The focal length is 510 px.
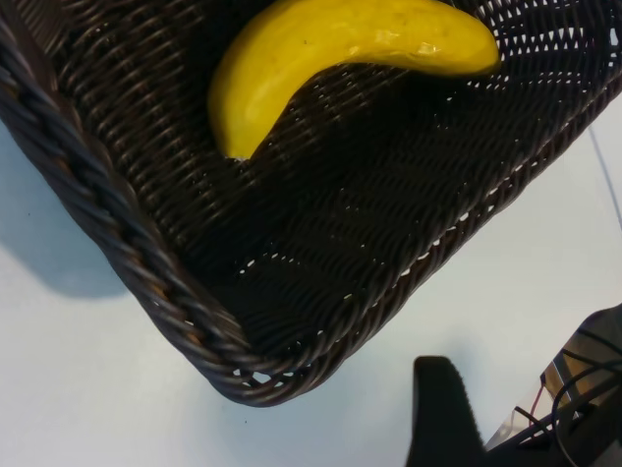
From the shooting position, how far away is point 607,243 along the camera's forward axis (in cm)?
34.9

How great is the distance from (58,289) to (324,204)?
8.9 centimetres

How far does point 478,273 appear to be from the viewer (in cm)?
27.9

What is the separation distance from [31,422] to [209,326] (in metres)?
0.09

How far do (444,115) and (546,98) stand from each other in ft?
0.12

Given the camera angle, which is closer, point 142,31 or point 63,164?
point 63,164

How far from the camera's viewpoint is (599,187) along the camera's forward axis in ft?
1.10

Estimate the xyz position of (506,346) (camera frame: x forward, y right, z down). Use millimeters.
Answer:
(303, 116, 67)

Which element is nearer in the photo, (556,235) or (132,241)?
(132,241)

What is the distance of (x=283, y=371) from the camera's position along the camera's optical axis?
0.12 metres

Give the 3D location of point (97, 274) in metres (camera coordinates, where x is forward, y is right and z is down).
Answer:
(0.164, -0.068, 0.013)

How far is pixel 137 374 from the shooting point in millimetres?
179

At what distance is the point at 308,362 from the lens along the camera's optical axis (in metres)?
0.13

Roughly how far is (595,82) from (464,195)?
74mm

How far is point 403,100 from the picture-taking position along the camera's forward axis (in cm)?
19.7

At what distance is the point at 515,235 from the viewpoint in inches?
11.44

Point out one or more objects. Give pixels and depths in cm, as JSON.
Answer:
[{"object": "banana", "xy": [321, 45], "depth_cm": 15.4}, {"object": "basket", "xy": [145, 262], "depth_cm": 10.8}]

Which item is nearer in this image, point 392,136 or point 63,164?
point 63,164
